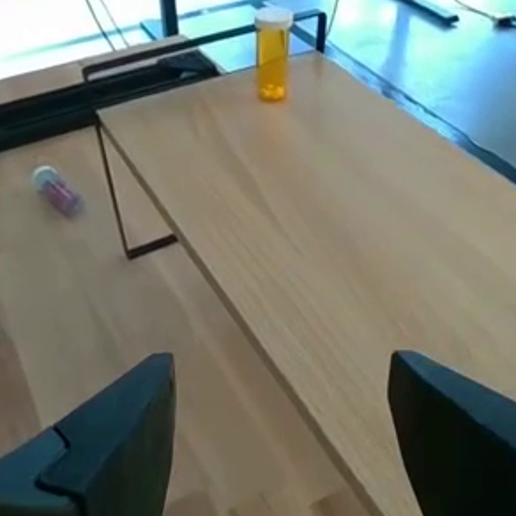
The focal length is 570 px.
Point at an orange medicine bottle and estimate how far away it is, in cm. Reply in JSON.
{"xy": [274, 18], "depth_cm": 38.8}
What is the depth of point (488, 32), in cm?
278.7
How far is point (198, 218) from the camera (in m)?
0.333
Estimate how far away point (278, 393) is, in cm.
42.0
